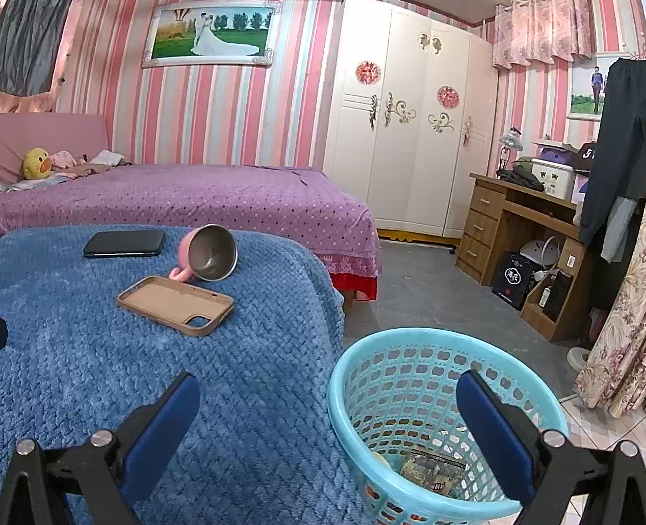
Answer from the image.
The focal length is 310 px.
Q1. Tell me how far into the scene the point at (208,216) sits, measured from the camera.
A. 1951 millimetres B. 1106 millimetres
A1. B

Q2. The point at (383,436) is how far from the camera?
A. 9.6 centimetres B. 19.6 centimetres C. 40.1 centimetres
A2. C

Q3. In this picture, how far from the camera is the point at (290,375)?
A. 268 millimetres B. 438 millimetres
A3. A

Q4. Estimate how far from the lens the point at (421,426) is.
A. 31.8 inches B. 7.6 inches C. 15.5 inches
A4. C

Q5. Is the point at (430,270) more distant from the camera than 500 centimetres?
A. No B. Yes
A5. A

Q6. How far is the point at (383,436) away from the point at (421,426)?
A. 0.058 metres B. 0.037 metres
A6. A

